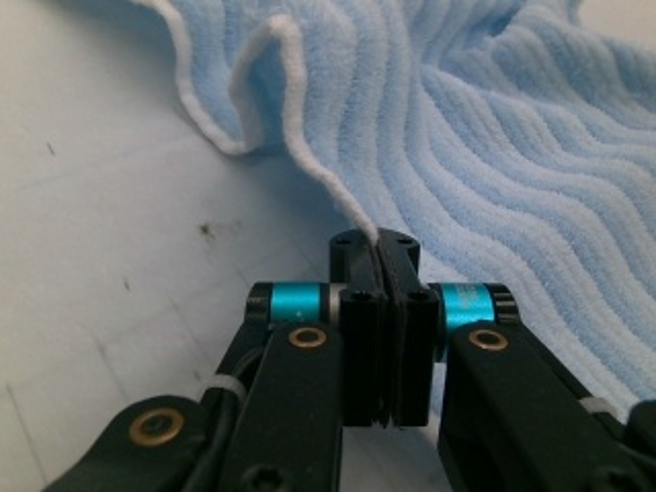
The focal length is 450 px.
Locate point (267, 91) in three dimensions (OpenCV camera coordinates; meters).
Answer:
(-0.018, -0.046, 0.132)

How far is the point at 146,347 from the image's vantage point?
11.1 centimetres

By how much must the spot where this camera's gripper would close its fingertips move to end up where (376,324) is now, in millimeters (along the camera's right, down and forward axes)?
(-1, 6, -35)

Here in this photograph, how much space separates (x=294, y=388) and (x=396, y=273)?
0.113 feet

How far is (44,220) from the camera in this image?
126 millimetres

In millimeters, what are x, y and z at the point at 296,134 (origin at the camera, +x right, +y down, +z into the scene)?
(-9, -30, 120)

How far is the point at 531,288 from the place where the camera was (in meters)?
0.12

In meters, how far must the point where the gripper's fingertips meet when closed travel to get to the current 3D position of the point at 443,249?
0.03

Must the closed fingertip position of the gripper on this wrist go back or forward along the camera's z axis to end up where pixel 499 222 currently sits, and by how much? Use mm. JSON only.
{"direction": "forward", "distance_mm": 25}

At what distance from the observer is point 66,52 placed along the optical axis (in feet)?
0.55

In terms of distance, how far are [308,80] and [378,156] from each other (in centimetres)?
3.5

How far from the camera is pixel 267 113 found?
137 millimetres

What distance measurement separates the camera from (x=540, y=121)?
0.583ft

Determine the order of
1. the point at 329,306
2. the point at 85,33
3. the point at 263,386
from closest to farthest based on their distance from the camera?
1. the point at 263,386
2. the point at 329,306
3. the point at 85,33

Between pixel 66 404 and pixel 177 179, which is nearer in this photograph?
pixel 66 404

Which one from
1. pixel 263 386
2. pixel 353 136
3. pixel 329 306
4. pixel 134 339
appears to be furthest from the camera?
pixel 353 136

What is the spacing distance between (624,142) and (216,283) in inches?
6.76

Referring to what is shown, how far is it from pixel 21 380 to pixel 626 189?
197 mm

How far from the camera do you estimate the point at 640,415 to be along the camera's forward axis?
0.06 metres

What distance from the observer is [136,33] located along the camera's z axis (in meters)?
0.18

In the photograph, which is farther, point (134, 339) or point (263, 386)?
point (134, 339)

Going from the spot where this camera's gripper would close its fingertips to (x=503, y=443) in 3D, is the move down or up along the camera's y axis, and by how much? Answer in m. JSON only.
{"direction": "down", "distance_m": 0.017}

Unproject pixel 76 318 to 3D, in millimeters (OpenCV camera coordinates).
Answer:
(-63, 18, 112)

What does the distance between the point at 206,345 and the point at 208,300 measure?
1.3 cm

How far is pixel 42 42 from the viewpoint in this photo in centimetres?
17.0

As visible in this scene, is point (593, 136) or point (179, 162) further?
point (593, 136)
